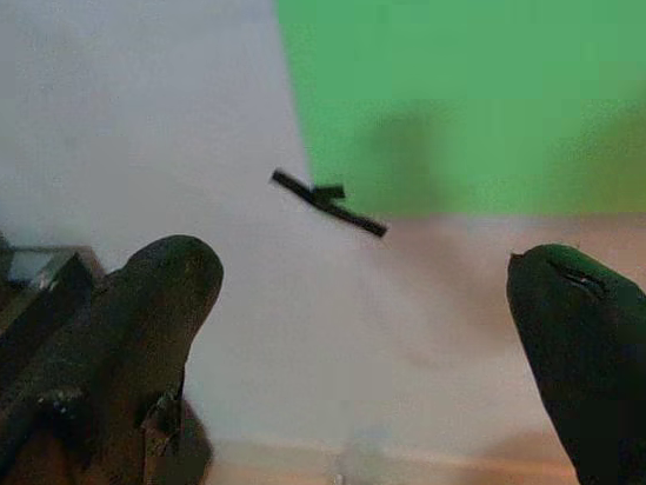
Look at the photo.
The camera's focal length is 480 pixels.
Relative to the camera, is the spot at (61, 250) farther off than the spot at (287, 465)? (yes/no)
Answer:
no
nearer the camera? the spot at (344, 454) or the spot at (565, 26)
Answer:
the spot at (565, 26)
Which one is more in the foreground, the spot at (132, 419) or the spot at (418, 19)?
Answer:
the spot at (132, 419)
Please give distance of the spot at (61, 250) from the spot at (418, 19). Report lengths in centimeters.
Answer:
47 cm
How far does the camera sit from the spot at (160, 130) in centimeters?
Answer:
43 cm
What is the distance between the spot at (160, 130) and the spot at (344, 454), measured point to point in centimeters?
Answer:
62 cm
